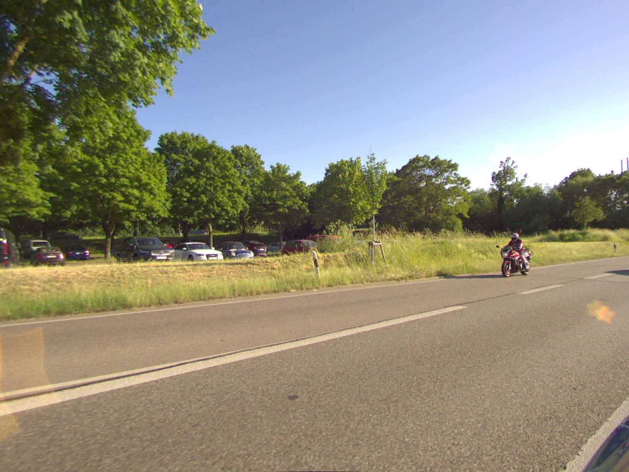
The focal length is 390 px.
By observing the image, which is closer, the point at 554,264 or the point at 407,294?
the point at 407,294

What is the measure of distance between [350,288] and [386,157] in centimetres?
611

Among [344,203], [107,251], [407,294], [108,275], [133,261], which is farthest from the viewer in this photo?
[344,203]

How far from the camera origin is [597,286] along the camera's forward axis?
448 inches

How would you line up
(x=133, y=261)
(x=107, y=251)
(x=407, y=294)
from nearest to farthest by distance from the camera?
(x=407, y=294)
(x=133, y=261)
(x=107, y=251)

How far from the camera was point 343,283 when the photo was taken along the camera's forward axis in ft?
40.0

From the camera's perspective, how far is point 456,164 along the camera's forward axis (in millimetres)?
65303

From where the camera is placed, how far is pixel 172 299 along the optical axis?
31.2ft

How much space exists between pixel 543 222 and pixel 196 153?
6585cm

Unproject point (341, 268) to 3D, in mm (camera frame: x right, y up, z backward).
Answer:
(916, -1062, -13435)

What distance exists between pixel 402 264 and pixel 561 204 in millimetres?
73400

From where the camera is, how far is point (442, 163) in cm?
6682

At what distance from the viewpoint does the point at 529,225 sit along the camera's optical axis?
76.4 metres

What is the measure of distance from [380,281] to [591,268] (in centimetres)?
1150

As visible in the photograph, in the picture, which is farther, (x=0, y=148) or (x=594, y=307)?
(x=0, y=148)

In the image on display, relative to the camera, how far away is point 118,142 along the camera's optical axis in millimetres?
31870

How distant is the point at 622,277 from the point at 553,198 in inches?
2786

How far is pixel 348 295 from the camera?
10.1 meters

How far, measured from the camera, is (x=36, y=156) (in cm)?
1197

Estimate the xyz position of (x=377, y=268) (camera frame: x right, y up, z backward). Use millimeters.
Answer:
(2330, -1149, -14342)

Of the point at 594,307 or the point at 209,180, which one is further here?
the point at 209,180

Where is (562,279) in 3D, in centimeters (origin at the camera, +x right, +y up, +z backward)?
(865, -144, -1351)

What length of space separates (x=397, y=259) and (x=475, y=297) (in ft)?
23.6
